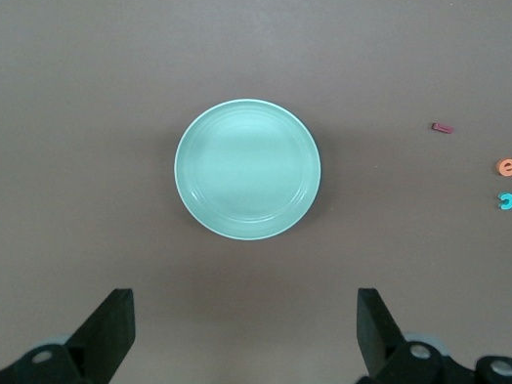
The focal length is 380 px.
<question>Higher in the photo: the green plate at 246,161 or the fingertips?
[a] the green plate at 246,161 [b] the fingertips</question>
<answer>[a]</answer>
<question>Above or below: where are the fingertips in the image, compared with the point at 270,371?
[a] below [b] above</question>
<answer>[b]</answer>
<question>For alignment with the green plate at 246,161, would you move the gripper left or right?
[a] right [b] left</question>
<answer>[b]</answer>
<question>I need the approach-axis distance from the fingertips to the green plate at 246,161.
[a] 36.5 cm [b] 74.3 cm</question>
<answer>[a]</answer>
